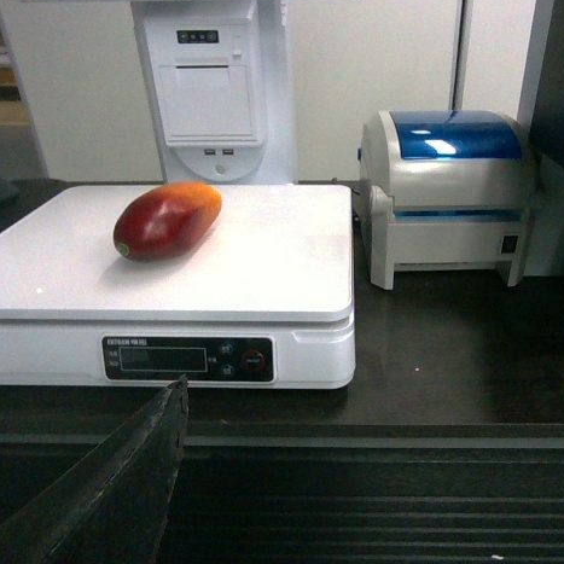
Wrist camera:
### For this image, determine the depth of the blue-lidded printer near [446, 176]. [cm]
48.9cm.

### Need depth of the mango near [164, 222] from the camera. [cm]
40.0cm.

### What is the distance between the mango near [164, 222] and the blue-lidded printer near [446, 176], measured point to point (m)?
0.271m.

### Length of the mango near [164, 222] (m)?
0.094m.

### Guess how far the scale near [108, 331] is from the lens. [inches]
14.5in.

